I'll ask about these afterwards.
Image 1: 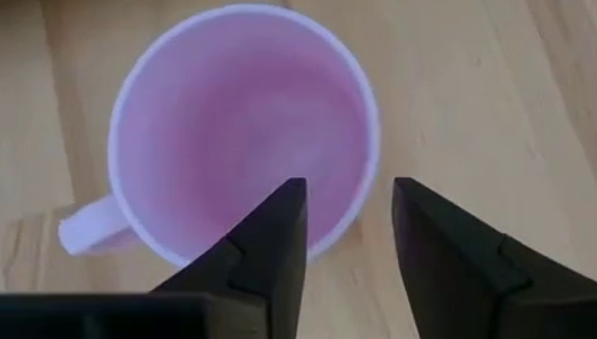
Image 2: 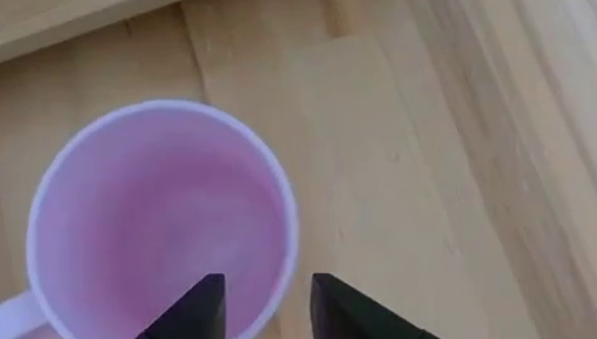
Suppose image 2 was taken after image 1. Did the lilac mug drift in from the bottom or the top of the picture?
the top
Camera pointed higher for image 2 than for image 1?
yes
